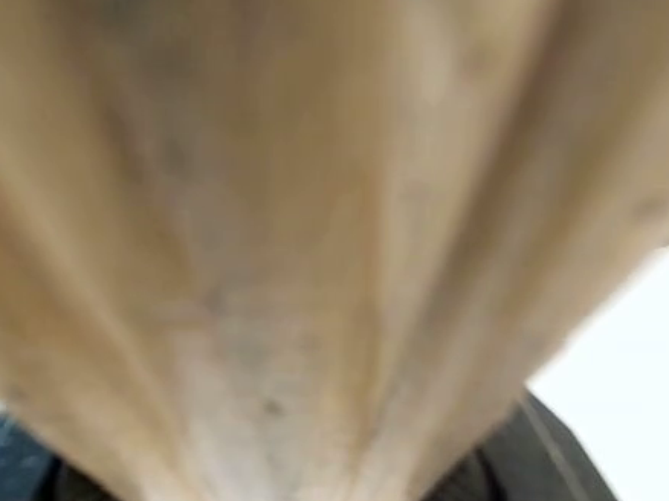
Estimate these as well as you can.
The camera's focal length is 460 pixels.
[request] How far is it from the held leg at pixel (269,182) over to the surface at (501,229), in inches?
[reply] 1.3 in
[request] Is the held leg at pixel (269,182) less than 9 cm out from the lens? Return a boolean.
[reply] true
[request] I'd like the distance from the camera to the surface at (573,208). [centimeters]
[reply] 7.1 cm
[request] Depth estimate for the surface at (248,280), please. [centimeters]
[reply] 6.4 cm
